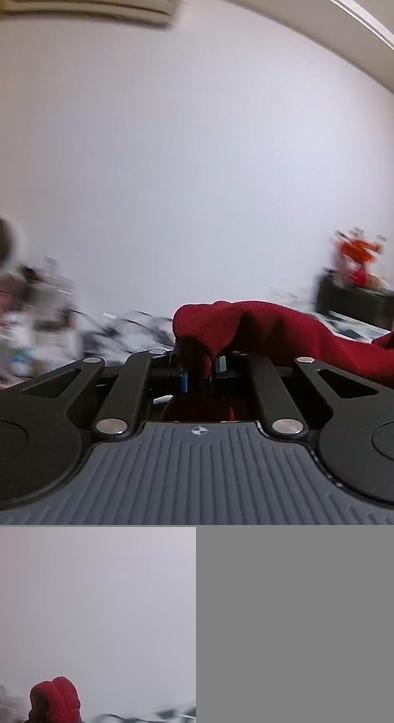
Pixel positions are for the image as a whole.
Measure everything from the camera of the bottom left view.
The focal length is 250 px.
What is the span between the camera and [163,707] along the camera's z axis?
129.3cm

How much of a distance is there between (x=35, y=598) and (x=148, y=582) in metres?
0.582

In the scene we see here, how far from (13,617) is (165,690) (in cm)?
86.6

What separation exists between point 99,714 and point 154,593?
68.3 centimetres

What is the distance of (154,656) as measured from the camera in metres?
1.307

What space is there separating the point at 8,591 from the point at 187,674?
3.371 ft

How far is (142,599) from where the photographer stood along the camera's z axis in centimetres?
130.9

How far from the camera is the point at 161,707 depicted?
4.243ft

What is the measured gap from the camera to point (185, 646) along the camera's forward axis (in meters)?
1.328

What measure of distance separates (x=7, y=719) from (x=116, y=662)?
0.600 metres

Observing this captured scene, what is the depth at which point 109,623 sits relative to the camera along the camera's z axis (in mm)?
1287

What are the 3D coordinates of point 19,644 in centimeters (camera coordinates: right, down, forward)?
(-38.7, 9.3, 123.0)

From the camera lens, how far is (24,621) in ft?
4.061

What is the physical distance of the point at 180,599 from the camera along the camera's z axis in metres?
1.333

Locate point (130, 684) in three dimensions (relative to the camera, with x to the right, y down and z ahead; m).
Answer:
(0.168, 0.299, 1.287)

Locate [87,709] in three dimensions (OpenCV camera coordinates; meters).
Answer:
(-0.048, 0.424, 1.257)

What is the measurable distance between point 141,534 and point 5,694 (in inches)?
42.92

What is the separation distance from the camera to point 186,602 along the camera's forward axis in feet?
4.386
